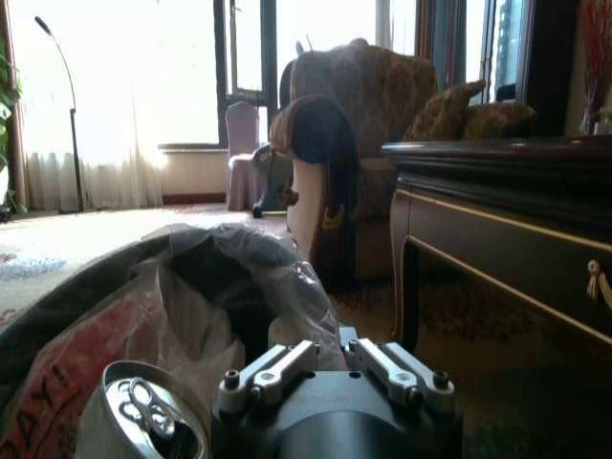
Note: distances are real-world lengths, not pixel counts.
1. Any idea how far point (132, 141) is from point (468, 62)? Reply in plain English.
About 3.80 meters apart.
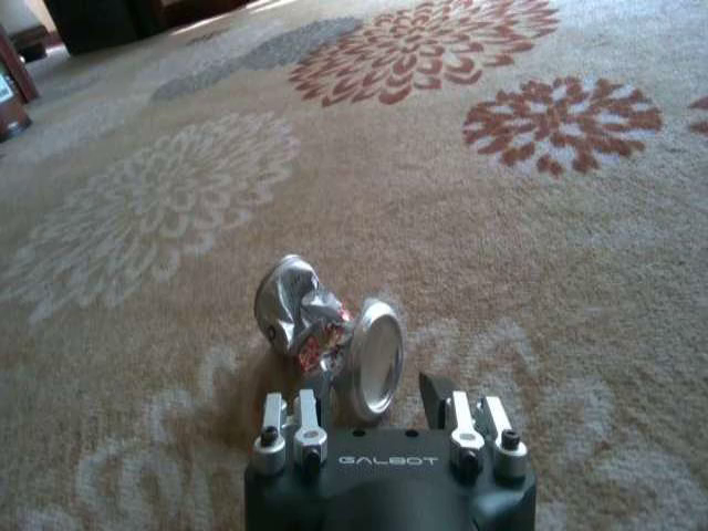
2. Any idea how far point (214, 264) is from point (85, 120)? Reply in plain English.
About 0.93 meters apart.
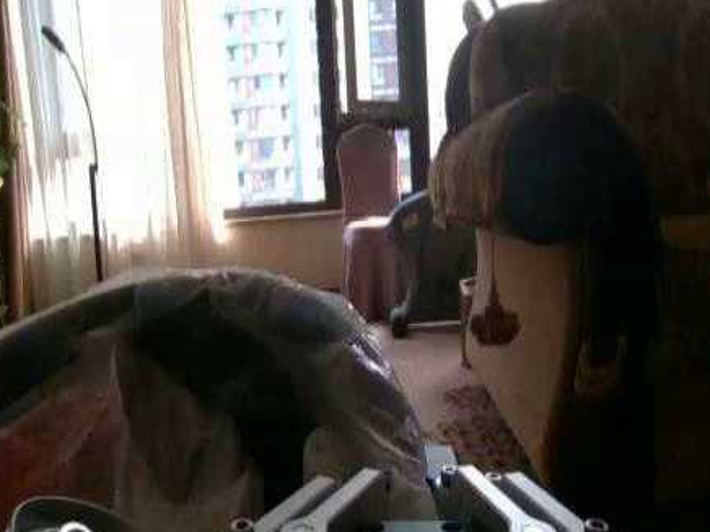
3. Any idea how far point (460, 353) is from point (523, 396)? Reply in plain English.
About 1.10 meters apart.
